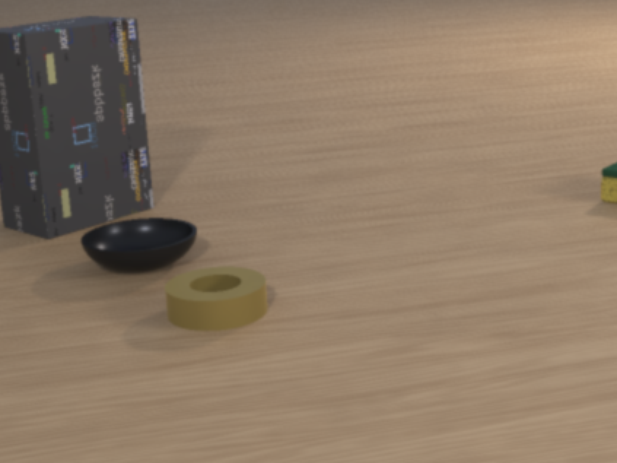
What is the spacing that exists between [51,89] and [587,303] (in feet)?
1.399

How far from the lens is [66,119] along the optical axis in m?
0.846

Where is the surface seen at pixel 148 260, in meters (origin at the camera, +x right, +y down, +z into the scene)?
(-0.108, 0.020, 0.745)

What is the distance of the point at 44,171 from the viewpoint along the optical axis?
2.753ft

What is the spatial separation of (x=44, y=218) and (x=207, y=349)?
274 millimetres

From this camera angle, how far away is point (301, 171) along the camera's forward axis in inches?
40.32

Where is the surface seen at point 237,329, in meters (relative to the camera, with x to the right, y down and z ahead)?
(-0.043, 0.058, 0.657)

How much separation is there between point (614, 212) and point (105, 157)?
1.323 ft

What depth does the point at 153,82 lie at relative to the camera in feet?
5.181

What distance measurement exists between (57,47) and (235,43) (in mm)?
1163

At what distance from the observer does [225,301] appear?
2.140ft

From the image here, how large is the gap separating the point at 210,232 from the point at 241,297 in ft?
0.657

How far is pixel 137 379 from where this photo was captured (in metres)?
0.596

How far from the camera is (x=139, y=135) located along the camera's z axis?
0.901 metres

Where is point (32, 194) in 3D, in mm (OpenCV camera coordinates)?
(-213, -28, 852)

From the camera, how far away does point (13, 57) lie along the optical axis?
823 millimetres

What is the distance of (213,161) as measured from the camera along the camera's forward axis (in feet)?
3.549
